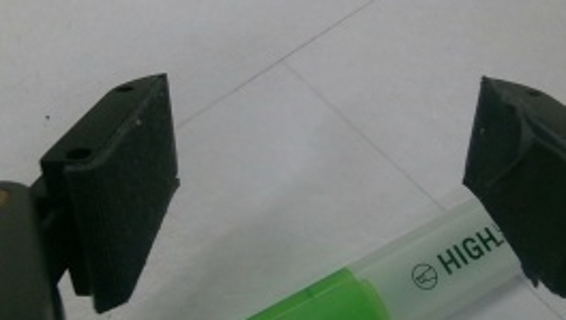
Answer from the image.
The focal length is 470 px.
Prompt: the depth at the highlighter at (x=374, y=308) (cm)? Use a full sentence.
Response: Relative to the camera, the highlighter at (x=374, y=308) sits at a depth of 12.5 cm.

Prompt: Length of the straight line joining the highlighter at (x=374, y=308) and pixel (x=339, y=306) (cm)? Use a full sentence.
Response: From the highlighter at (x=374, y=308) to pixel (x=339, y=306) it is 0.9 cm.

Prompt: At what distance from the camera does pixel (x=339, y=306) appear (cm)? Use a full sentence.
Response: The distance from the camera to pixel (x=339, y=306) is 12.5 cm.

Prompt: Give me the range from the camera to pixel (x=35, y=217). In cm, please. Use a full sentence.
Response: The depth of pixel (x=35, y=217) is 7.4 cm.

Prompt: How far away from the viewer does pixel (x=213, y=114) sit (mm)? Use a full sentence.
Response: From the lens, pixel (x=213, y=114) is about 168 mm away.

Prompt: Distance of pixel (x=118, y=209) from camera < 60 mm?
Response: No

